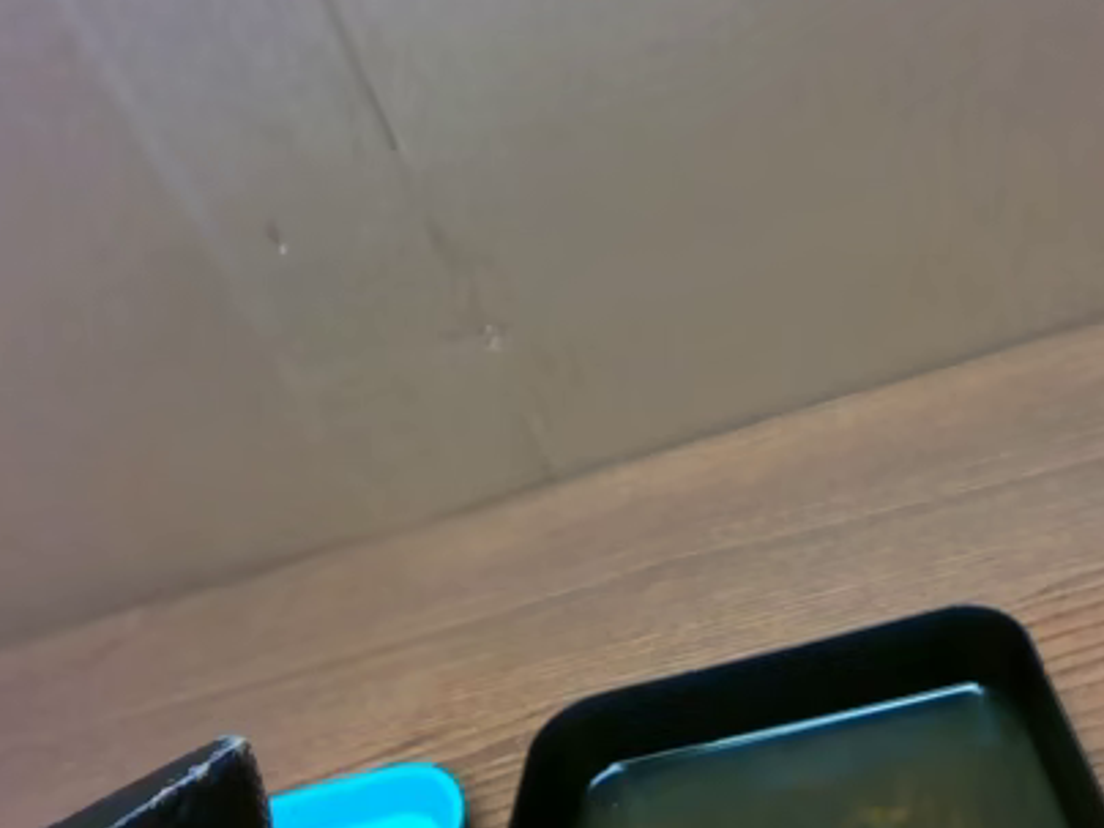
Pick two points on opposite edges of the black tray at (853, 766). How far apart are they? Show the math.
Actual size ≈ 19.2 cm
Edges: (519, 784), (1093, 781)
Apparent size = sqrt((1093 - 519)^2 + (784 - 781)^2) = 574 px
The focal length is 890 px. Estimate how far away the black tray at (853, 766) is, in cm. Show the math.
Depth = focal length * actual size / apparent size = 890 * 19.2 / 574 = 29.8 cm
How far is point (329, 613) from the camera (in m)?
0.60
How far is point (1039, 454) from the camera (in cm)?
47.6
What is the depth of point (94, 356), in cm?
61.9
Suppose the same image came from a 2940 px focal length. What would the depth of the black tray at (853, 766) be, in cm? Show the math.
Depth = focal length * actual size / apparent size = 2940 * 19.2 / 574 = 98.3 cm
